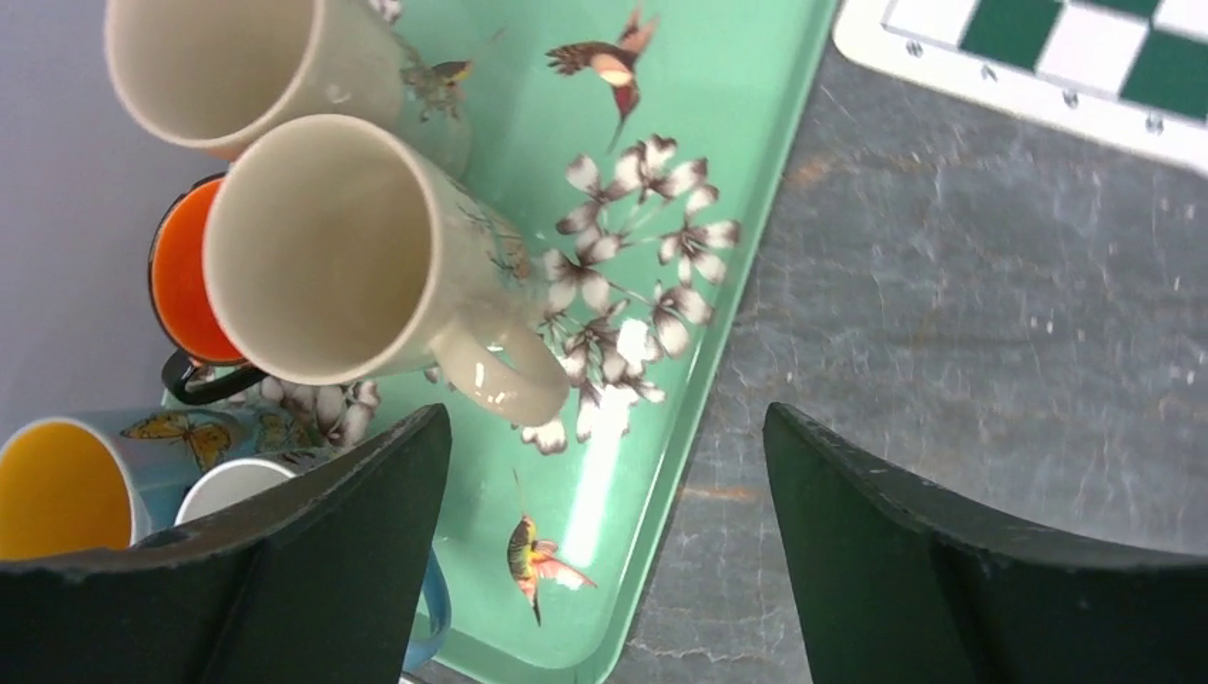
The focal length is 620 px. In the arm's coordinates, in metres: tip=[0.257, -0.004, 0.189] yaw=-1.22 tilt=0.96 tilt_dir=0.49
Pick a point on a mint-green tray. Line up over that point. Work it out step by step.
Mint-green tray: at (727, 63)
Going straight down, the gripper lands at: (676, 403)
Error right in the picture ~ 0.029 m
Error up in the picture ~ 0.175 m
Picture right, in the arm's axes = (cos(yaw), sin(yaw)) = (cos(-1.22), sin(-1.22)) = (0.344, -0.939)
Picture up, in the arm's axes = (-sin(yaw), cos(yaw)) = (0.939, 0.344)
Move = error right * picture right + error up * picture up = 0.029 * (0.344, -0.939) + 0.175 * (0.939, 0.344) = (0.174, 0.033) m
Target = tip + move = (0.257, -0.004) + (0.174, 0.033) = (0.431, 0.029) m
Distance to move = sqrt(0.174**2 + 0.033**2) = 0.177 m
Lined up before the move (within 0.02 m)? 0.177 >= 0.02, so no
